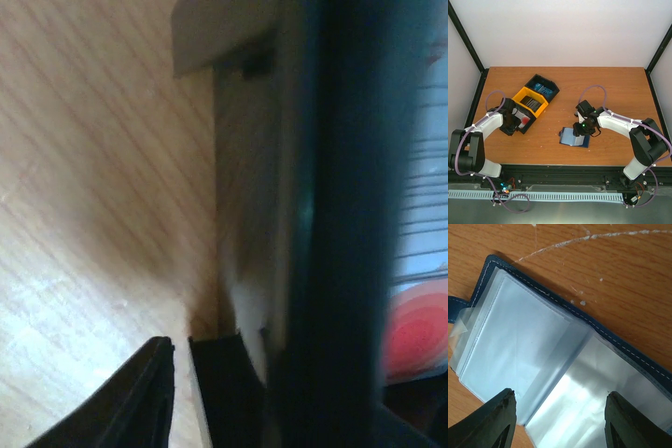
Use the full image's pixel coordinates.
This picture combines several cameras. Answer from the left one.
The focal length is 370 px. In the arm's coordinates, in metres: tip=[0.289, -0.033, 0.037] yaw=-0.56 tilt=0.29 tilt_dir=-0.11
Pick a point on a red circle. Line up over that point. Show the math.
Red circle: at (437, 318)
Going straight down, the gripper lands at: (222, 340)
Error right in the image ≈ 0.081 m
Error up in the image ≈ -0.009 m (measured in the arm's xy plane; from this camera angle, the point appears above the landing spot)
Image right, in the arm's axes = (cos(yaw), sin(yaw)) = (cos(-0.56), sin(-0.56)) = (0.847, -0.531)
Image up, in the arm's axes = (-sin(yaw), cos(yaw)) = (0.531, 0.847)
Move = error right × image right + error up × image up = 0.081 × (0.847, -0.531) + (-0.009) × (0.531, 0.847) = (0.064, -0.051) m
Goal = tip + move = (0.289, -0.033) + (0.064, -0.051) = (0.353, -0.084) m
Distance to move = √(0.064² + (-0.051)²) = 0.082 m
Lined up before the move (within 0.02 m)? 0.082 ≥ 0.02, so no
